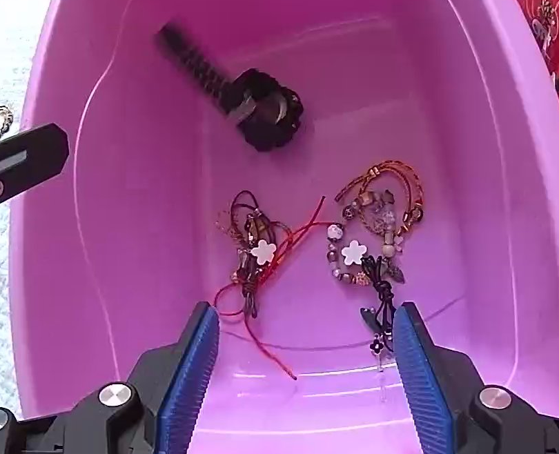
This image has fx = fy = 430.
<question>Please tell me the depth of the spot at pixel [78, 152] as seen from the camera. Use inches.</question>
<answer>9.5 in, roughly.</answer>
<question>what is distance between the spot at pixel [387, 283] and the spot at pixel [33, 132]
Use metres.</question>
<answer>Close to 0.248 m.</answer>
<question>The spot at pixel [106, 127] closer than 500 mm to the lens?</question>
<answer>Yes.</answer>
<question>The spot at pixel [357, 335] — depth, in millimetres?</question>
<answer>The depth is 308 mm.</answer>
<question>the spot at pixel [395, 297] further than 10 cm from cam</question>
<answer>Yes.</answer>
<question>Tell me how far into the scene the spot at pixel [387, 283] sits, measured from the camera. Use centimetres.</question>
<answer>Approximately 29.7 cm.</answer>
